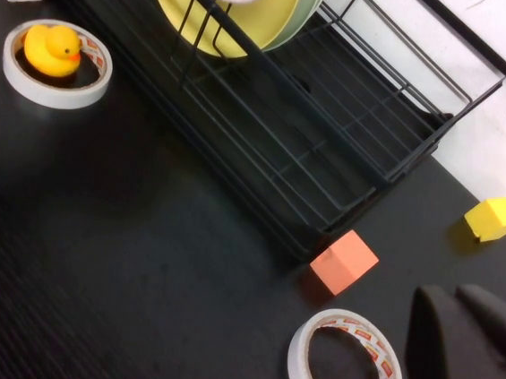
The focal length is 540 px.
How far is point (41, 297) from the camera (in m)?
0.375
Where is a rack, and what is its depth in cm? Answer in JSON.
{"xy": [310, 161], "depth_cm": 55.6}
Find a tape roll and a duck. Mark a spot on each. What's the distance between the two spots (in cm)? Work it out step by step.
Tape roll: at (49, 96), depth: about 46.4 cm
Duck: at (51, 47), depth: about 47.4 cm
Offset across the image: about 4.4 cm
Depth offset = 47.4 - 46.4 = 1.0 cm
Straight-line distance = sqrt(offset across the image^2 + depth offset^2) = sqrt(4.4^2 + 1.0^2) = 4.5 cm
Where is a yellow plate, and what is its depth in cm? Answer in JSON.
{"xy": [261, 18], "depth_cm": 51.9}
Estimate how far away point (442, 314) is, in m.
0.101
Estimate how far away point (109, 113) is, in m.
0.495
